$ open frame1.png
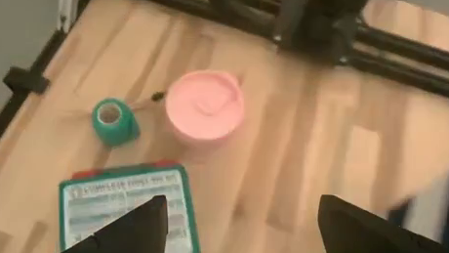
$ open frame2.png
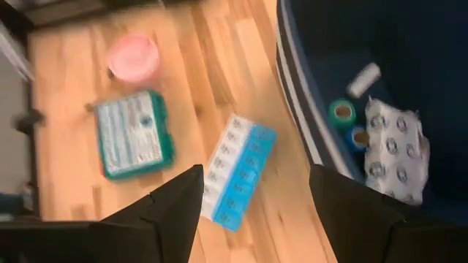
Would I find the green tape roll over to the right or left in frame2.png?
right
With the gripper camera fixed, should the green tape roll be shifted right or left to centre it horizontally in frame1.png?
right
